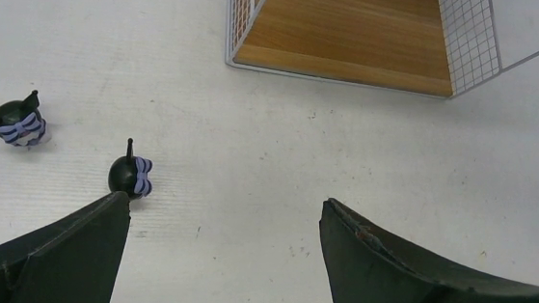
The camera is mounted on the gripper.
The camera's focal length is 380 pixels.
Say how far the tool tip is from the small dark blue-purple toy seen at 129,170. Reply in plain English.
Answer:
Estimated at 17.4 centimeters.
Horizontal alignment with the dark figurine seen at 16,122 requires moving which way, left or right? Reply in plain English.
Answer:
Confirmed: left.
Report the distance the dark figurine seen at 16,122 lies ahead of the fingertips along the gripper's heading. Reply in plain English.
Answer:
Around 12.5 centimeters to go.
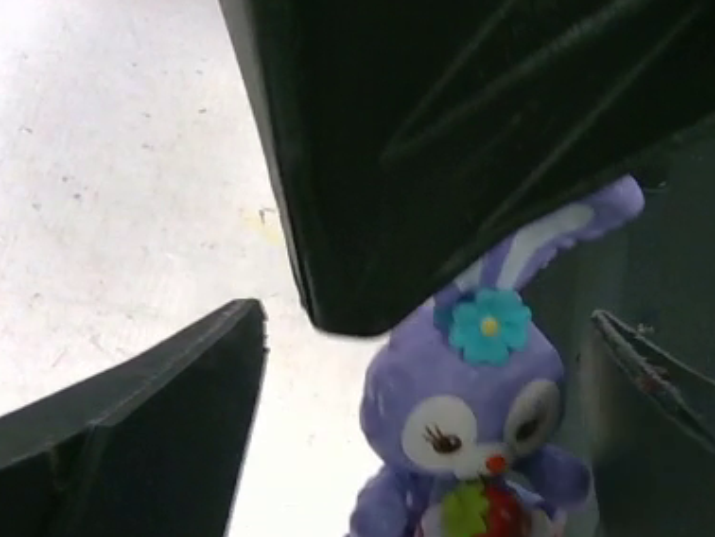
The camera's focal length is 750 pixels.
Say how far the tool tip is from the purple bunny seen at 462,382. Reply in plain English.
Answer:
Estimated at 3.3 centimeters.
